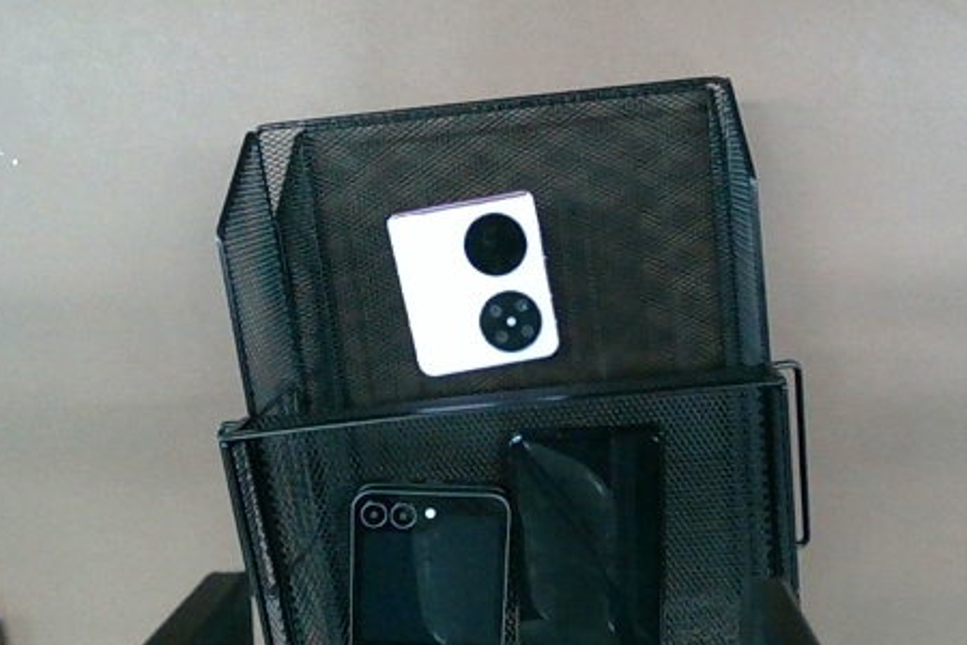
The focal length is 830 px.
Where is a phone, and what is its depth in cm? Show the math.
Location: (428, 545)
Edge pixels: (351, 570), (506, 570)
Span in pixels = 506 − 351 = 155 px
True span ≈ 7.1 cm
Depth = focal length × true span / span in pixels = 830 × 7.1 / 155 = 38.0 cm
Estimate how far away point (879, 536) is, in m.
0.523
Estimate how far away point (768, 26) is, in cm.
47.1
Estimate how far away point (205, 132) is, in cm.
48.9
